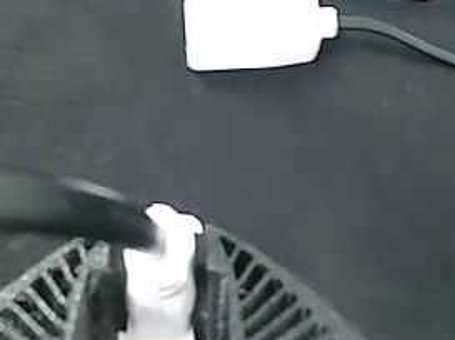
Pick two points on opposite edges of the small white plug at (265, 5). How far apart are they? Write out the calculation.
Actual size: about 4.9 cm
Endpoints: (184, 5), (319, 5)
Size in the image = 319 - 184 = 135 px
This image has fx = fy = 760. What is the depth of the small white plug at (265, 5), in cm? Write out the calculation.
Distance = focal length * actual size / size in the image = 760 * 4.9 / 135 = 27.6 cm
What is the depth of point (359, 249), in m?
0.254
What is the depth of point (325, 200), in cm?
26.0
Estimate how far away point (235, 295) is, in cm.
11.1
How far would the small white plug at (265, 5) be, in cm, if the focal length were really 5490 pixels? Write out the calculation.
Distance = focal length * actual size / size in the image = 5490 * 4.9 / 135 = 199.3 cm
